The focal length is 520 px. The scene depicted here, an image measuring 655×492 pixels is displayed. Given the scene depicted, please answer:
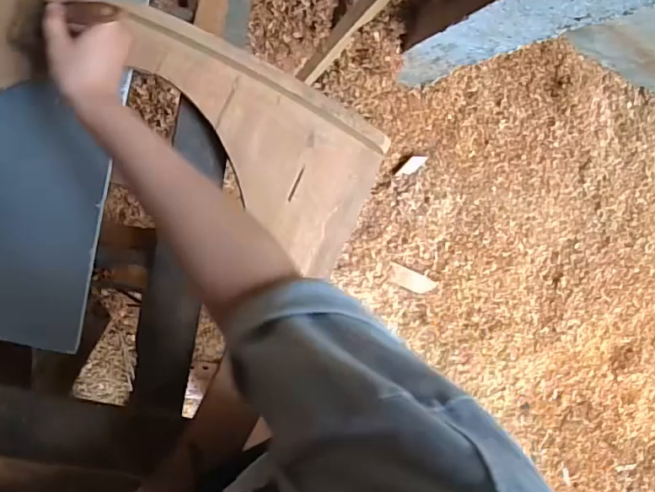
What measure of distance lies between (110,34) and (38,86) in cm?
13.7

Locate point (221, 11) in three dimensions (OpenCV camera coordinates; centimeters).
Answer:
(-9.9, -26.6, 53.3)

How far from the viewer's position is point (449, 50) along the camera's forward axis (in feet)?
2.556

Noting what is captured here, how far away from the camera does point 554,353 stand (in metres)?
1.448

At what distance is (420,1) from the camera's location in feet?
2.483

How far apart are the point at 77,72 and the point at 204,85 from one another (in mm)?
163

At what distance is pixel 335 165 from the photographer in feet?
1.871

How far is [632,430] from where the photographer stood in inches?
65.28

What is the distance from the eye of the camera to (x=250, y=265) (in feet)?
1.081

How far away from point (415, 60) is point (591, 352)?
1.133 metres

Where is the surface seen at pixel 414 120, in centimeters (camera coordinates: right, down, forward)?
(19.8, -27.0, 108.5)

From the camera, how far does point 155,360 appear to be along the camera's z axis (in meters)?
0.544

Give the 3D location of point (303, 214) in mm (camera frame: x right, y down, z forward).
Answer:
(-25, -33, 551)

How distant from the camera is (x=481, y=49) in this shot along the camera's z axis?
2.422ft

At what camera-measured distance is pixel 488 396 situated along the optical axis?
55.82 inches
